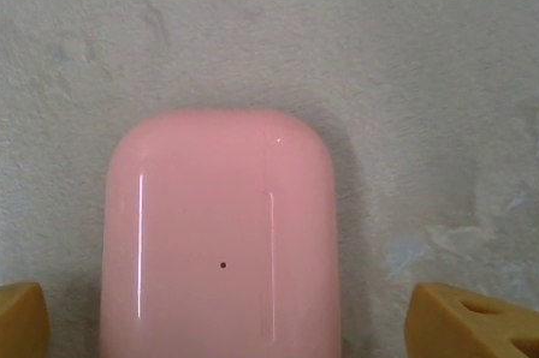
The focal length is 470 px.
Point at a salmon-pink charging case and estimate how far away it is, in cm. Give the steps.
Pixel: (221, 310)
Edges: (102, 267), (337, 267)
Size in pixels = 337 - 102 = 235 px
True size ≈ 4.3 cm
Depth = focal length * true size / size in pixels = 470 * 4.3 / 235 = 8.6 cm
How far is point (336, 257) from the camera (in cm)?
8.8
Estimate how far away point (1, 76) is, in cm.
10.8
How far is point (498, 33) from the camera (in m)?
0.116
